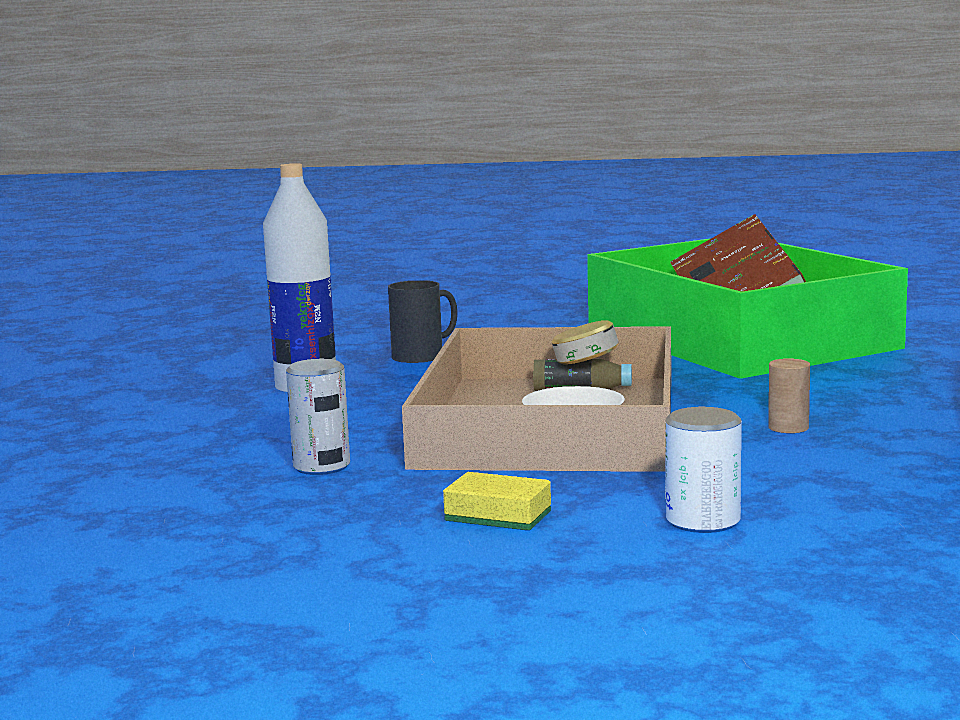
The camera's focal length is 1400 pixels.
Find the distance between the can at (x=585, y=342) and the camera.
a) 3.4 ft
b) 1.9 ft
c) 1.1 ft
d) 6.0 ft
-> d)
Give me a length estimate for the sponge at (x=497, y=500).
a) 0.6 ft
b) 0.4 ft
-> b)
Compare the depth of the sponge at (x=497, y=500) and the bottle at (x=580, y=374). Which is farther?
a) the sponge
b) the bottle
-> b)
